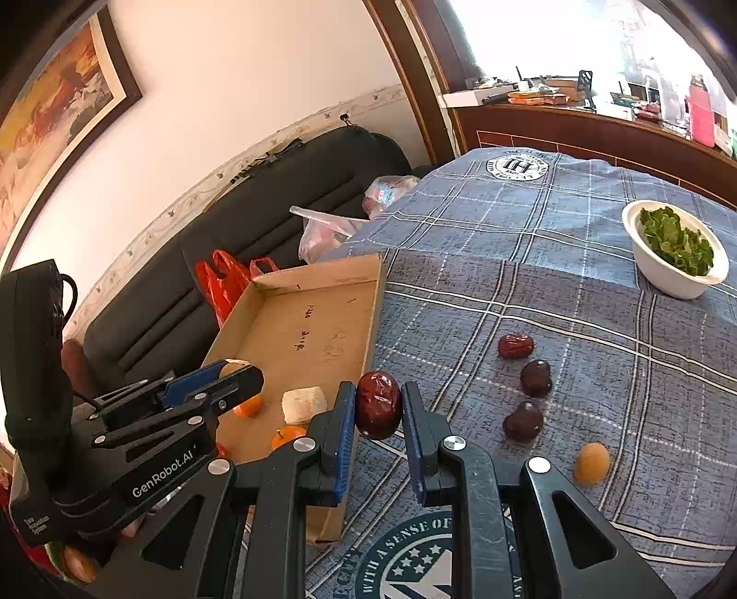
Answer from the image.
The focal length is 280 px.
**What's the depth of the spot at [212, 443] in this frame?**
3.6 inches

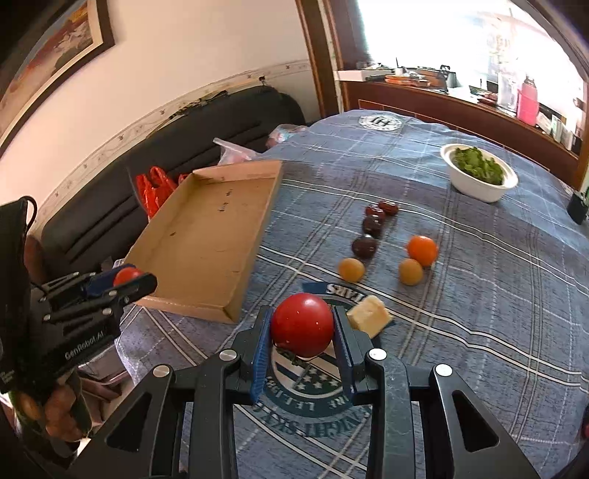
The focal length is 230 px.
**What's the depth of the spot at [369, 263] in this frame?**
9.9 inches

